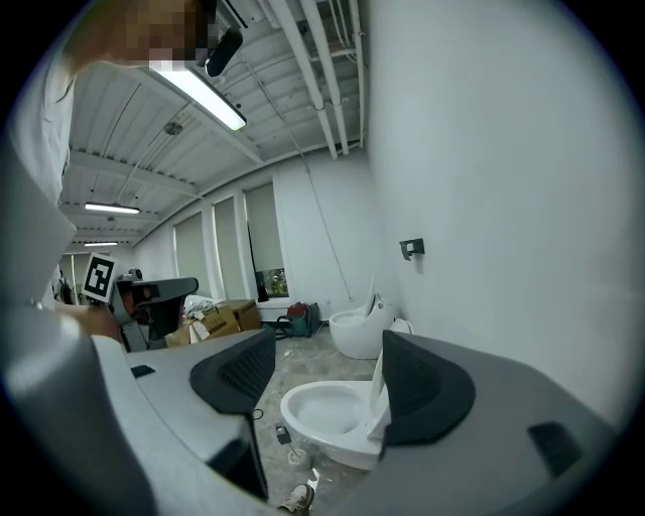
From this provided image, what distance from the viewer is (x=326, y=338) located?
1855 millimetres

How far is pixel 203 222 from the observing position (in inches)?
110.40

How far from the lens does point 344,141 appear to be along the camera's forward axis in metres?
1.748

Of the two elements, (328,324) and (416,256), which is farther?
(328,324)

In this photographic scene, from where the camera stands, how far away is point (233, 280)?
272.1 cm

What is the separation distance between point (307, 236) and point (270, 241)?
79.6cm

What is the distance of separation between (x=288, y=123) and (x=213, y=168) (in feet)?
5.261

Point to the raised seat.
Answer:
[377, 393]

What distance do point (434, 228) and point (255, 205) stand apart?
2.858m

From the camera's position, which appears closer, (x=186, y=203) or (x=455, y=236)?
(x=455, y=236)

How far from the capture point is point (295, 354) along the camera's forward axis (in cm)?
156.3

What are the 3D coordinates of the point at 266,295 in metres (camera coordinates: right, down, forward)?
(-1.048, 0.779, 2.650)

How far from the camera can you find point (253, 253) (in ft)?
8.984

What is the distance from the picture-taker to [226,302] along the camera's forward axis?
89.74 inches

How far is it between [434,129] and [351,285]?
1.940m

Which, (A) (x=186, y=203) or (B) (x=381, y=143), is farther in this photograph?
(A) (x=186, y=203)

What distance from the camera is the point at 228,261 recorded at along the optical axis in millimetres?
2750

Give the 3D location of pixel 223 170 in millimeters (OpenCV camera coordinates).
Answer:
(-1859, -1541, 2311)

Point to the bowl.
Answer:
[325,412]
